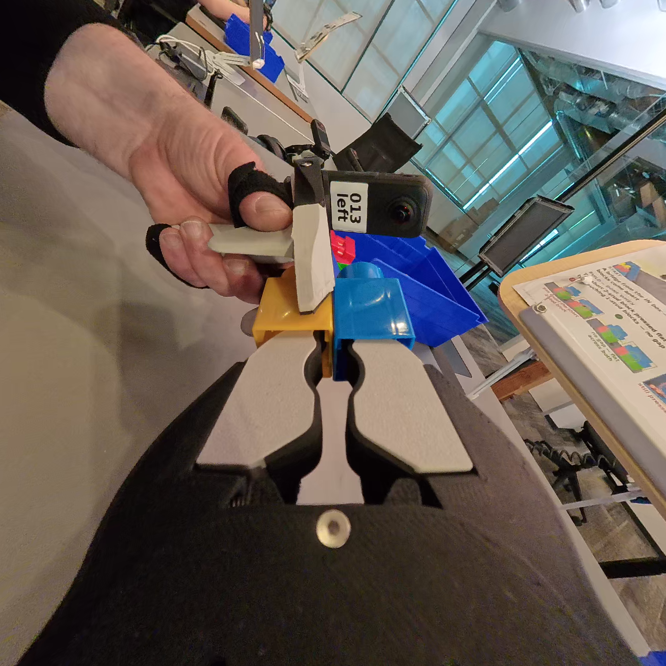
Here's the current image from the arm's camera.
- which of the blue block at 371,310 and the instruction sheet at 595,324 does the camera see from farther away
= instruction sheet
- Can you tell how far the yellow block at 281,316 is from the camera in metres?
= 0.11
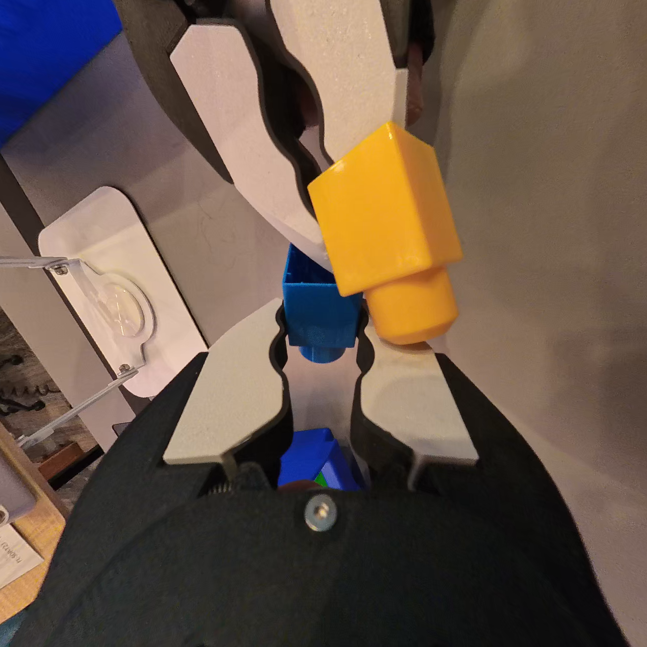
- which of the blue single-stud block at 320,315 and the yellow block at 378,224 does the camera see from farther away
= blue single-stud block
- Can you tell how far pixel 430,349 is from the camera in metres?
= 0.09
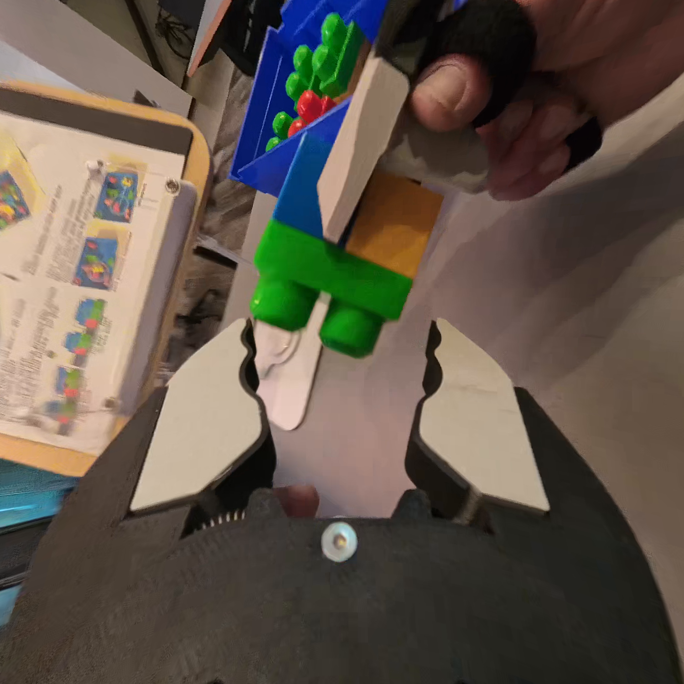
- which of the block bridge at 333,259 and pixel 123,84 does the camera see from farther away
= pixel 123,84
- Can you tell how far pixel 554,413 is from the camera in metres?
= 0.17
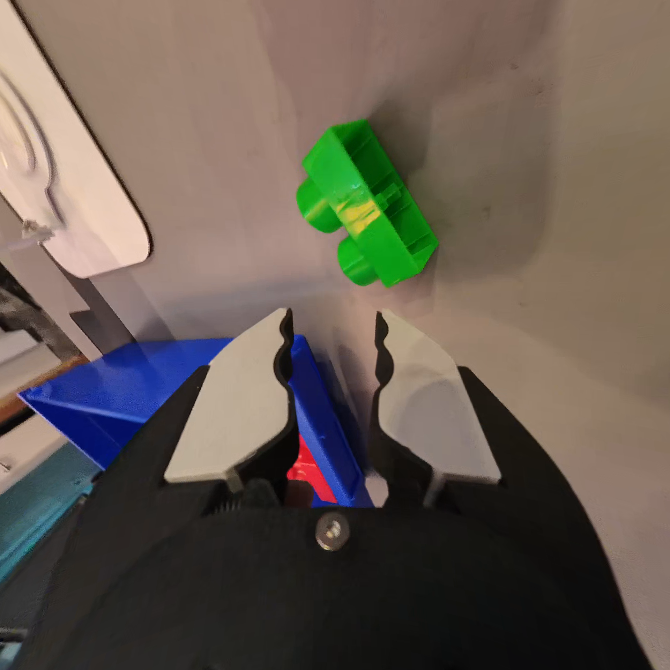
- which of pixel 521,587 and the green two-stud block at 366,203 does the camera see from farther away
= green two-stud block at 366,203
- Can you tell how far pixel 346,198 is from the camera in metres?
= 0.11
